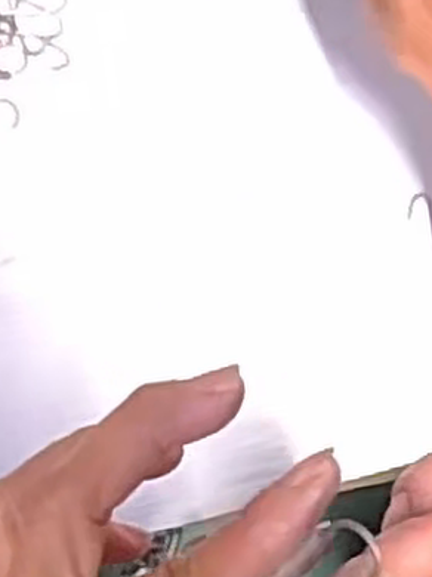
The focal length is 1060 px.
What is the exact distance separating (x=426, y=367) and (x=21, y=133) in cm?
19.3

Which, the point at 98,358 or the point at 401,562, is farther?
the point at 98,358

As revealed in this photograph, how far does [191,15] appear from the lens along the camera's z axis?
1.528 ft

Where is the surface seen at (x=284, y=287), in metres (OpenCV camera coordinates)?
(0.029, 0.000, 0.451)

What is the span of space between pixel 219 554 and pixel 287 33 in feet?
1.01

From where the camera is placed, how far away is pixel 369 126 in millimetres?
466

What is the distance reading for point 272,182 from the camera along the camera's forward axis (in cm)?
45.9

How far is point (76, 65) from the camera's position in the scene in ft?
1.49

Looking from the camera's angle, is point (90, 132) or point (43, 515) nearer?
point (43, 515)

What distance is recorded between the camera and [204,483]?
0.42 m

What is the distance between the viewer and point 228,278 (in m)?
0.45

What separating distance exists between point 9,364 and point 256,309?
0.10 meters

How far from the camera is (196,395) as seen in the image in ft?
0.74

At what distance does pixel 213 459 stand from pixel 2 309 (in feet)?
0.34

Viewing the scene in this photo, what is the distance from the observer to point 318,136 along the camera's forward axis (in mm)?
463

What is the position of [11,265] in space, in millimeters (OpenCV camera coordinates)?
(-82, -9, 428)

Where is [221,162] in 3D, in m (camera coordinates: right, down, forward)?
(0.002, -0.053, 0.457)

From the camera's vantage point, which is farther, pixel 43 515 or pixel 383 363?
pixel 383 363

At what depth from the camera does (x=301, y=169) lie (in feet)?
1.51

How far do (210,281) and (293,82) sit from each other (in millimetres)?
94

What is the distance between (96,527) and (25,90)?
26.5 cm
